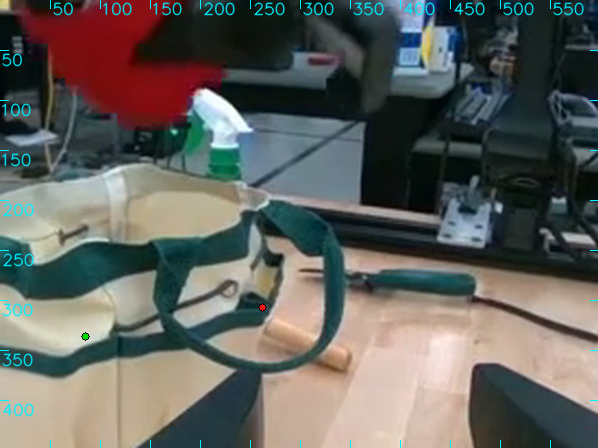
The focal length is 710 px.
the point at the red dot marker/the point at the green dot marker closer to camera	point at the green dot marker
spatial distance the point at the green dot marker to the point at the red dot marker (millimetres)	103
